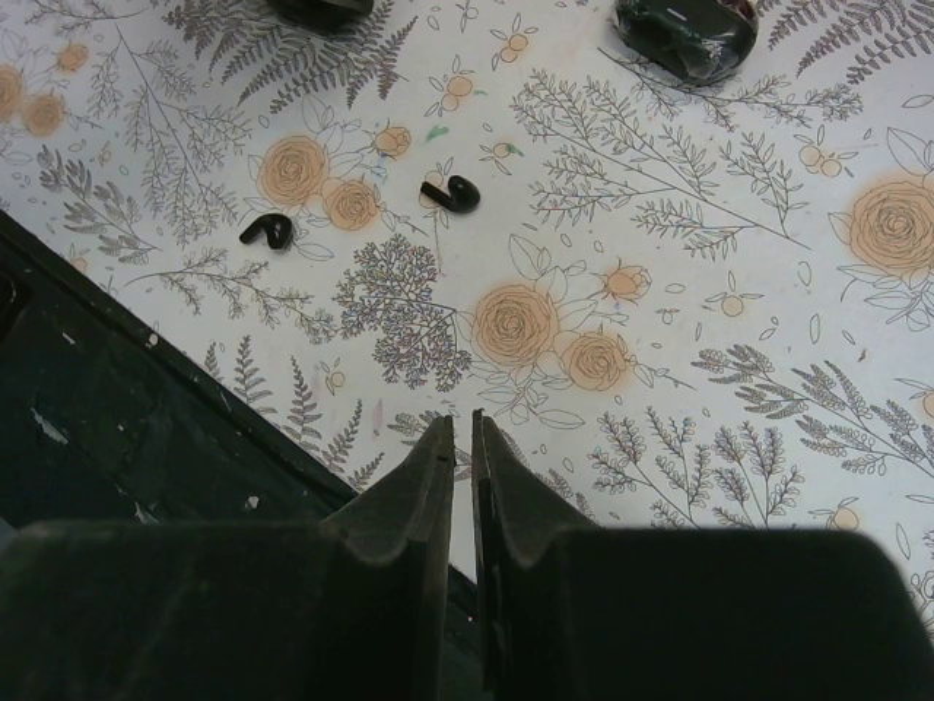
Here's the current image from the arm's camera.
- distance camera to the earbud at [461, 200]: 0.277 metres
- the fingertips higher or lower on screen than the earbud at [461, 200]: lower
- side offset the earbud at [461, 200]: left 0.002 metres
